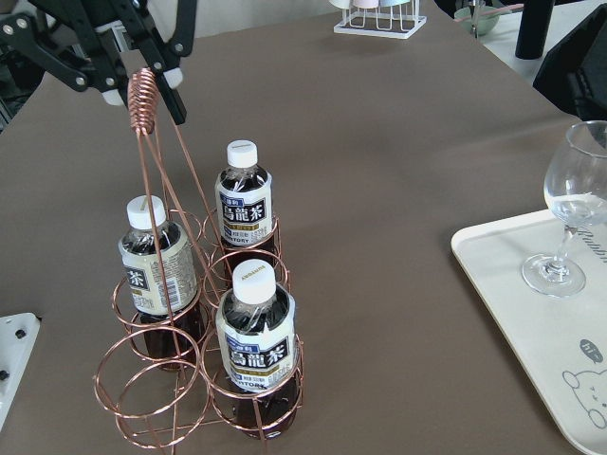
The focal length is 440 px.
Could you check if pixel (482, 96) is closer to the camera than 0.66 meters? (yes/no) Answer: No
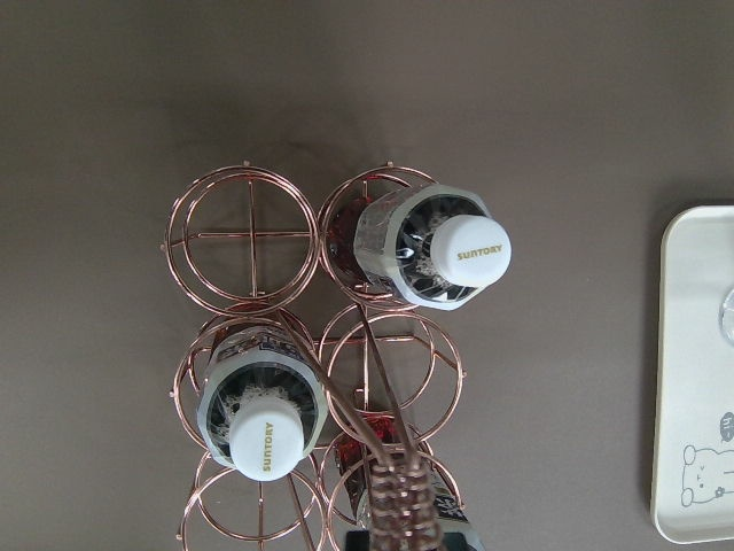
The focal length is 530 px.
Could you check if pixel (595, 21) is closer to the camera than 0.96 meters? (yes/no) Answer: Yes
